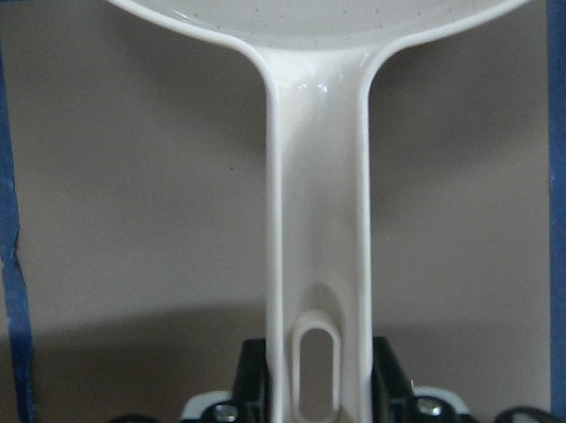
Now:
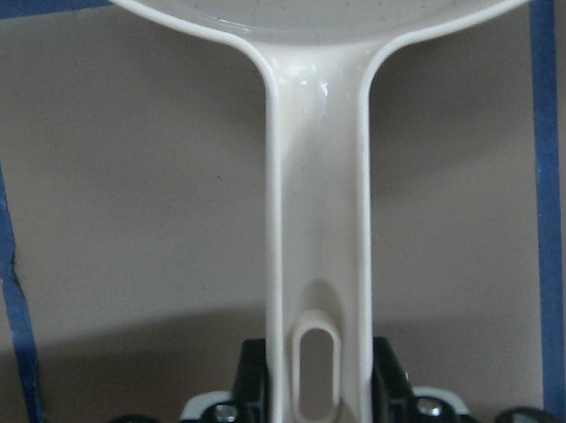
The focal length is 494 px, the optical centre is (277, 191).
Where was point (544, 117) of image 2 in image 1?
[558, 125]
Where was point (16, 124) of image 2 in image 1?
[31, 105]
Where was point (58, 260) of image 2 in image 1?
[63, 245]
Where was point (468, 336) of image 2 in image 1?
[477, 344]
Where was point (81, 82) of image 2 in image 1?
[99, 66]
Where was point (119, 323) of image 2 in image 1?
[120, 314]
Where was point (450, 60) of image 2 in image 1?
[468, 64]
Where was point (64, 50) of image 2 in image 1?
[85, 34]
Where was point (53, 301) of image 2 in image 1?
[54, 288]
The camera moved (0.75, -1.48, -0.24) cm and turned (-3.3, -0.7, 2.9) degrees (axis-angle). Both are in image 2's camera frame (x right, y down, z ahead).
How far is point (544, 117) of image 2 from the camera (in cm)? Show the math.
Match in image 1: (558, 125)
Lens distortion: small
With the camera's turn undone = (558, 125) rotated by (3.3, 0.7, -2.9) degrees = (564, 81)
Shift in y = 81 − 117 = -36 px
Pixels from centre = 81 − 191 = -110 px
Depth = (focal length × move down − pixels from centre × move ahead) / shift = (494 × (-1.48) − (-110) × (-0.24)) / (-36) = (-731.12 − 26.4) / (-36) = -757.52 / (-36) = 21.0 cm
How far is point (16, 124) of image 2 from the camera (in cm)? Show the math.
Match in image 1: (31, 105)
Lens distortion: small
With the camera's turn undone = (31, 105) rotated by (3.3, 0.7, -2.9) degrees = (31, 89)
Shift in y = 89 − 124 = -35 px
Pixels from centre = 89 − 191 = -102 px
Depth = (focal length × move down − pixels from centre × move ahead) / shift = (494 × (-1.48) − (-102) × (-0.24)) / (-35) = (-731.12 − 24.48) / (-35) = -755.6 / (-35) = 21.6 cm
